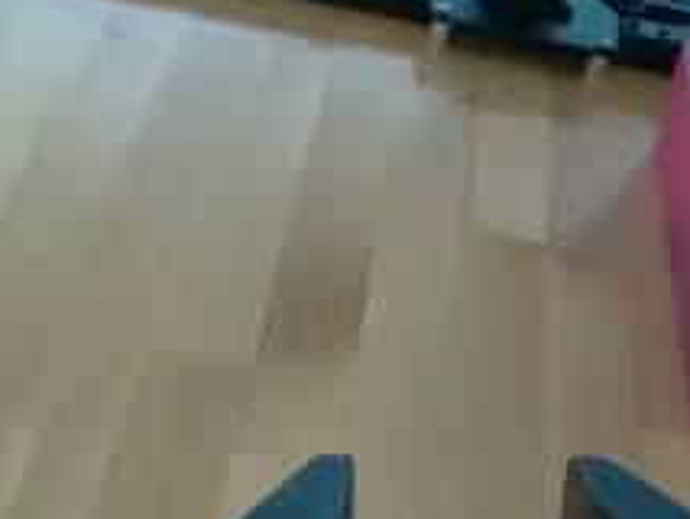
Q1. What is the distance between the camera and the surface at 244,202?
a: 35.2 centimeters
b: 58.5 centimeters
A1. b

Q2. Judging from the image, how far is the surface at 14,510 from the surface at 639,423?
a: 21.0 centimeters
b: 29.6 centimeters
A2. b

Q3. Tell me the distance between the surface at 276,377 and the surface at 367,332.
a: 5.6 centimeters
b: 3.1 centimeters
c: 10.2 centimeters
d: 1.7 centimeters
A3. a

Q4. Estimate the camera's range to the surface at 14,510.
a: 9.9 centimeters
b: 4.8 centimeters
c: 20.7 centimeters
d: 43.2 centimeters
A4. d

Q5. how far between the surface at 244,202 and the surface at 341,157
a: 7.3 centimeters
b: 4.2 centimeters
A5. a

